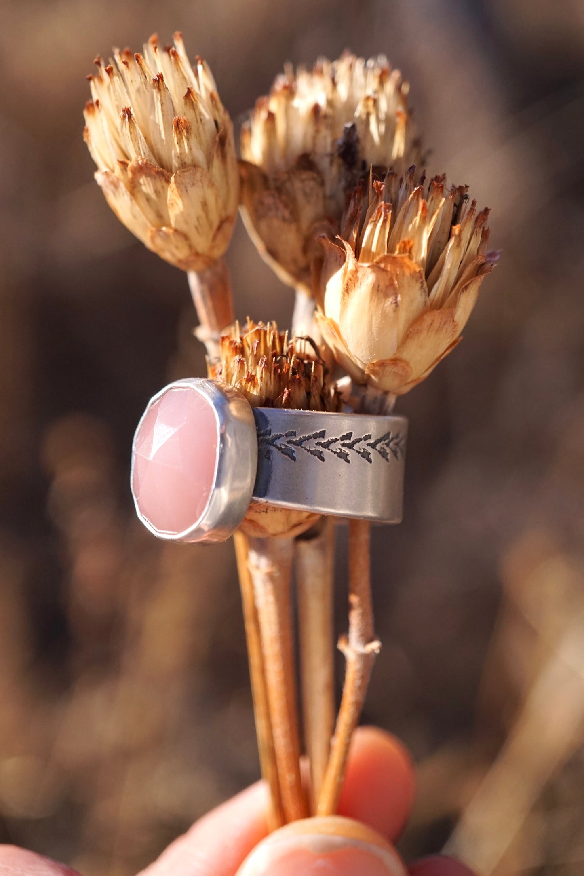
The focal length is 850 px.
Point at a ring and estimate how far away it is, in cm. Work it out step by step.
Location: (259, 462)
Opposite edges: (133, 459), (403, 464)
Apparent size = sqrt((403 - 133)^2 + (464 - 459)^2) = 270 px
Actual size ≈ 2.1 cm
Depth = focal length * actual size / apparent size = 850 * 2.1 / 270 = 6.6 cm
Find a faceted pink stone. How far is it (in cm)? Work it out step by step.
Location: (174, 460)
Opposite edges: (165, 532), (185, 386)
Apparent size = sqrt((185 - 165)^2 + (532 - 386)^2) = 147 px
Actual size ≈ 1.2 cm
Depth = focal length * actual size / apparent size = 850 * 1.2 / 147 = 6.9 cm
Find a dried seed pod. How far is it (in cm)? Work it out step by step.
Location: (318, 153)
Opposite edges: (260, 252), (381, 55)
Apparent size = sqrt((381 - 260)^2 + (252 - 55)^2) = 231 px
Actual size ≈ 2.1 cm
Depth = focal length * actual size / apparent size = 850 * 2.1 / 231 = 7.7 cm
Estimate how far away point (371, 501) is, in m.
0.07
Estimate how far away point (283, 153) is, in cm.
7.7
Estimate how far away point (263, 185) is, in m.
0.08
